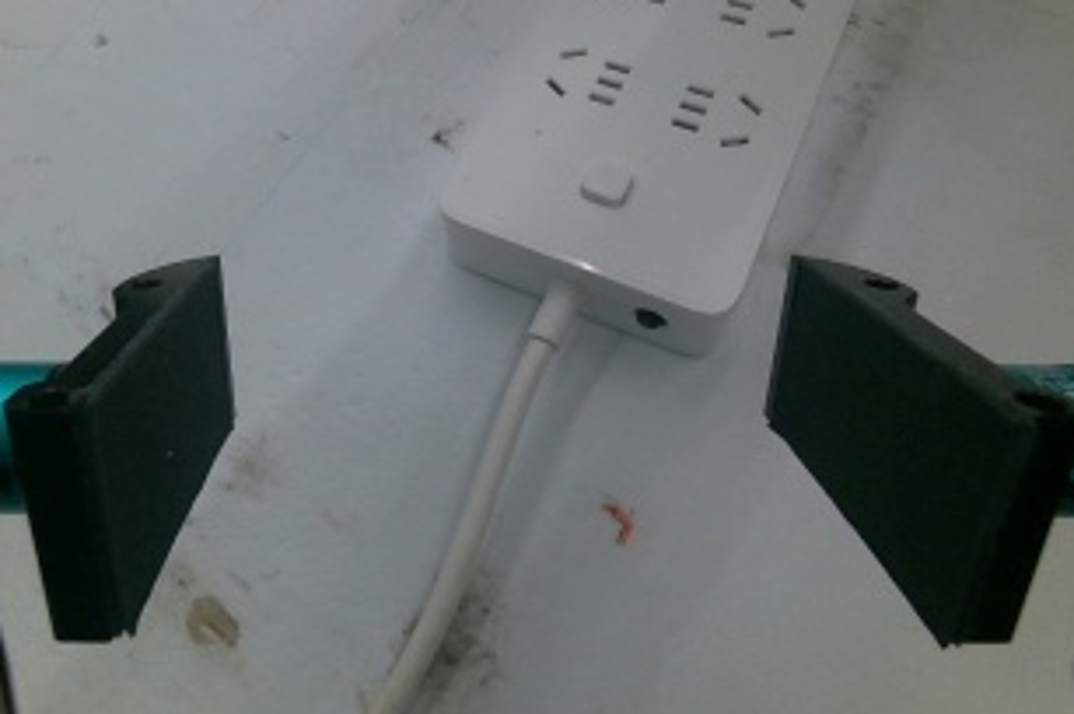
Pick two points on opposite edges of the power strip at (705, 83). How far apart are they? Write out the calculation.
Actual span ≈ 8.4 cm
Opposite edges: (542, 18), (805, 123)
Apparent span = √((805 − 542)² + (123 − 18)²) = 283 px
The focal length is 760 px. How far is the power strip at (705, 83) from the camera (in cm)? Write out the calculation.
Distance from the camera = focal length × actual span ÷ apparent span = 760 × 8.4 ÷ 283 = 22.6 cm
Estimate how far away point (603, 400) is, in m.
0.214
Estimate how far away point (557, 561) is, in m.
0.198
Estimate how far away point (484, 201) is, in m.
0.212
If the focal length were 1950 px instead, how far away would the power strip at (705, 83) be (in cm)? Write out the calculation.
Distance from the camera = focal length × actual span ÷ apparent span = 1950 × 8.4 ÷ 283 = 57.9 cm
